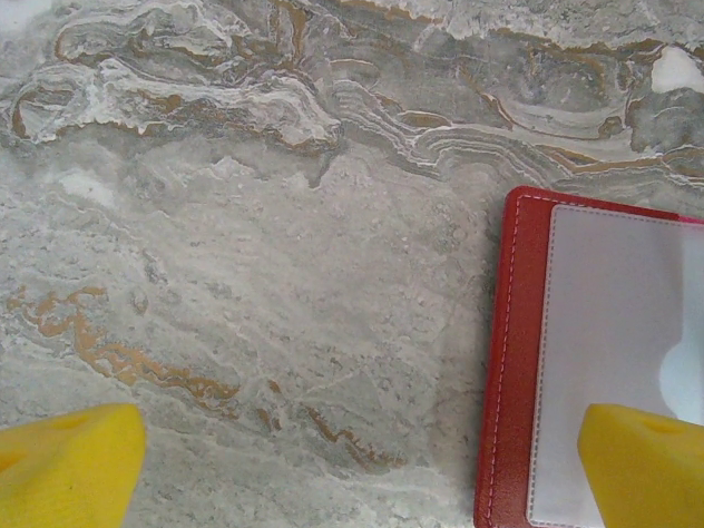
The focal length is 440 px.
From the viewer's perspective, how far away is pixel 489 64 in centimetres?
14.7

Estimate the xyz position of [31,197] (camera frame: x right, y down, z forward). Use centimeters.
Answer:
(-9.6, -2.0, 13.1)

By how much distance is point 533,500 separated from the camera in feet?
0.411

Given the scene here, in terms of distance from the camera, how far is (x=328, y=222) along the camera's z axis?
5.39 inches

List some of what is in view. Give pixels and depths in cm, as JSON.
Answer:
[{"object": "holder", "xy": [584, 364], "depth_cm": 13.1}]

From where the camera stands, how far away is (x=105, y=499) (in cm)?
8.1

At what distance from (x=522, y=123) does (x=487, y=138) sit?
0.014 m

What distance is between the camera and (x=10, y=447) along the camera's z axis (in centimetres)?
7.1

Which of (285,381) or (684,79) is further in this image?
(684,79)

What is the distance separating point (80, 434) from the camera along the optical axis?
75 millimetres

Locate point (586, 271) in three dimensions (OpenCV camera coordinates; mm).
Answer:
(73, 2, 134)

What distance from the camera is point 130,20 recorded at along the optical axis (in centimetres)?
13.9

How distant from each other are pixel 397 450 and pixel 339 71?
0.121m

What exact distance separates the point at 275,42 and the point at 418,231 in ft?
0.253

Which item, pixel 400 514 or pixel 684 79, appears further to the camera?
pixel 684 79

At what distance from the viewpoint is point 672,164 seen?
0.148 meters
